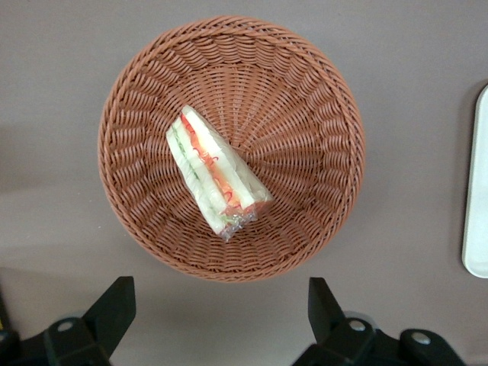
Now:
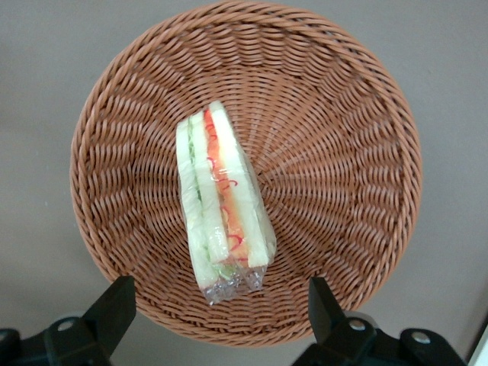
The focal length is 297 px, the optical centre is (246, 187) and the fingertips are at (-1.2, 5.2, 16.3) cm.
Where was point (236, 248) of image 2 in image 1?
[230, 200]
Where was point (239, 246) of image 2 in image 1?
[231, 198]
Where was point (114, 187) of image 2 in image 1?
[141, 195]
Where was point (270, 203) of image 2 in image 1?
[255, 164]
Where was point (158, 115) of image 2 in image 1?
[150, 132]
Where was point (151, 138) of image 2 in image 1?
[152, 151]
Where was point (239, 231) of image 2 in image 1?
[229, 188]
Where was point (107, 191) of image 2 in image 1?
[137, 199]
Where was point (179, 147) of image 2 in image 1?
[172, 149]
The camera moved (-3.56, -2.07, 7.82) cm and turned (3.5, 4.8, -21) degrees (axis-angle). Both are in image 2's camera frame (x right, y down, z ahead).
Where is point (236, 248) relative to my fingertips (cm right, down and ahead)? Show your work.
Same point in image 1: (230, 200)
Lens distortion: small
With the camera's turn undone = (230, 200) rotated by (-3.5, -4.8, 21) degrees = (198, 207)
Disparity in y = 207 - 248 = -41 px
Pixels from centre = 207 - 187 = 20 px
Depth = (focal length * move down - pixels from centre * move ahead) / disparity = (297 * (-2.07) - 20 * 7.82) / (-41) = (-614.79 - 156.4) / (-41) = -771.19 / (-41) = 18.8 cm
Right of the camera = (x - centre x) * depth / focal length = (236 - 246) * 18.8 / 297 = -0.6 cm
Down from the camera = (y - centre y) * depth / focal length = (248 - 187) * 18.8 / 297 = 3.9 cm
Offset = (right, down, depth) - fingertips = (-0.6, 3.9, 18.8) - (-1.2, 5.2, 16.3) = (0.6, -1.3, 2.5) cm
Would the fingertips close on that exact spot? no
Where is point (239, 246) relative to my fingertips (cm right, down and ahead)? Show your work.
Same point in image 1: (231, 198)
Lens distortion: small
With the camera's turn undone = (231, 198) rotated by (-3.5, -4.8, 21) degrees = (200, 205)
Disparity in y = 205 - 246 = -41 px
Pixels from centre = 205 - 187 = 18 px
Depth = (focal length * move down - pixels from centre * move ahead) / disparity = (297 * (-2.07) - 18 * 7.82) / (-41) = (-614.79 - 140.76) / (-41) = -755.55 / (-41) = 18.4 cm
Right of the camera = (x - centre x) * depth / focal length = (239 - 246) * 18.4 / 297 = -0.4 cm
Down from the camera = (y - centre y) * depth / focal length = (246 - 187) * 18.4 / 297 = 3.7 cm
Offset = (right, down, depth) - fingertips = (-0.4, 3.7, 18.4) - (-1.2, 5.2, 16.3) = (0.8, -1.5, 2.1) cm
Would the fingertips close on that exact spot? no
